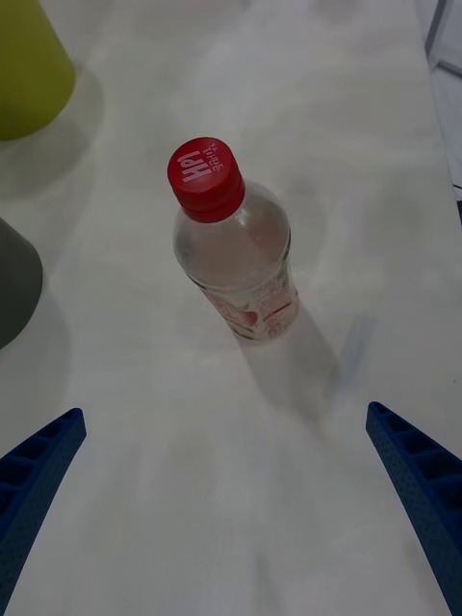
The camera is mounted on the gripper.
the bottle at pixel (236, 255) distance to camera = 193 mm
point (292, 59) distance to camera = 437 mm
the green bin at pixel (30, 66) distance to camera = 432 mm
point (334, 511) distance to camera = 295 mm
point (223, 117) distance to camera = 433 mm
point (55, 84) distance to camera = 469 mm
